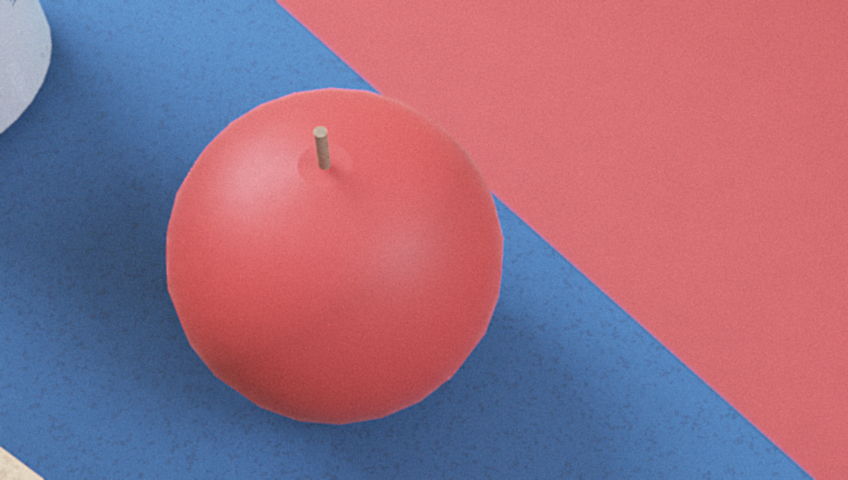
> Quick one: the spot at column 819, row 78 nearer the lens than the spot at column 419, row 120?
nope
> Camera-to-spot at column 267, row 288 range?
~0.196 m
> Distance, the spot at column 419, row 120 to the spot at column 287, row 223?
~0.039 m
> Camera-to-spot at column 342, row 194 range?
~0.198 m
